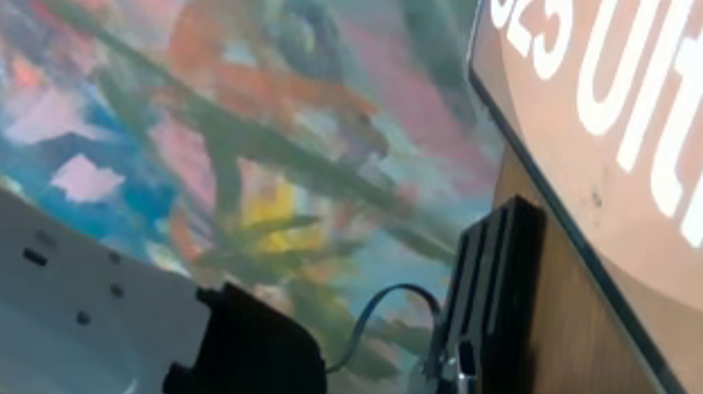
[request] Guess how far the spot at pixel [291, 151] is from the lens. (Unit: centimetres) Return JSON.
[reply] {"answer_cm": 105.2}
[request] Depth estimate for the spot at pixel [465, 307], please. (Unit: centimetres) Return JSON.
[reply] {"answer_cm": 42.6}
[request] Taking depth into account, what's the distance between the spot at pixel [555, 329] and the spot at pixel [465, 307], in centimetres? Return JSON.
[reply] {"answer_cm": 6.6}
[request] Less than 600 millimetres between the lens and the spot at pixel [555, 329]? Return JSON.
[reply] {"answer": true}
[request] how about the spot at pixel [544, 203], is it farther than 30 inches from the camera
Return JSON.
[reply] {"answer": false}
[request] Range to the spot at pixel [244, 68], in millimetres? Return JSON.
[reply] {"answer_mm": 966}
